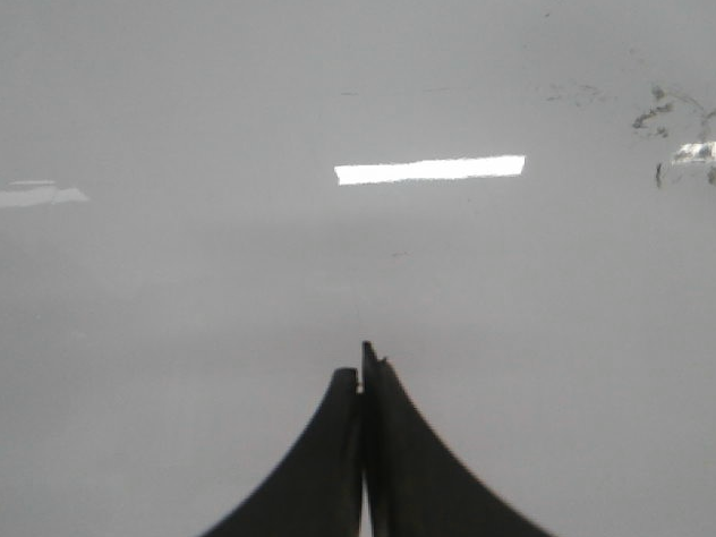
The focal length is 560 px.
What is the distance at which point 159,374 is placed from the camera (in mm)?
369

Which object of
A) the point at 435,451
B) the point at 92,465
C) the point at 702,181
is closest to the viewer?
the point at 435,451

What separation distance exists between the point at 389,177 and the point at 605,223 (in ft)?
0.44

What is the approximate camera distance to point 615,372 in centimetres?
35.3

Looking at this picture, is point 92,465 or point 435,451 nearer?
point 435,451

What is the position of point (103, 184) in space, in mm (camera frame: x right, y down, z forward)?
(-162, -54, 356)

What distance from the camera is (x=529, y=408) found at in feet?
1.18

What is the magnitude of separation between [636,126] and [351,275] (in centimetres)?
19.2

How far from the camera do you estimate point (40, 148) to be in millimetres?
355

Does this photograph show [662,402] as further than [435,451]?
Yes

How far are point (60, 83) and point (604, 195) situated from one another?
13.54 inches

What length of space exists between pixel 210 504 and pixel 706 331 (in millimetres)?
335

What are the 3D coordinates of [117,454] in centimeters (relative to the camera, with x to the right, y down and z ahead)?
(-16.0, 12.4, 37.7)

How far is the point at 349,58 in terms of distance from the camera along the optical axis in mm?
339

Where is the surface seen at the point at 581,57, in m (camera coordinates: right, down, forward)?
(0.132, -0.125, 0.330)

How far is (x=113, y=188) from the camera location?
1.167ft

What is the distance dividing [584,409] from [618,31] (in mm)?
230

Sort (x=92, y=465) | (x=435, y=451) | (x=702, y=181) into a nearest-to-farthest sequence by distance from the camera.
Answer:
(x=435, y=451)
(x=702, y=181)
(x=92, y=465)

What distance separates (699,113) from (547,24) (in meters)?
0.10

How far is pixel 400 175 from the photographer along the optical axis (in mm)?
344

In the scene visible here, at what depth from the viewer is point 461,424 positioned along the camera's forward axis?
36.2 cm

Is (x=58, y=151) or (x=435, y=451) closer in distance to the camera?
(x=435, y=451)

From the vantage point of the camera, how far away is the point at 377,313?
0.36 metres
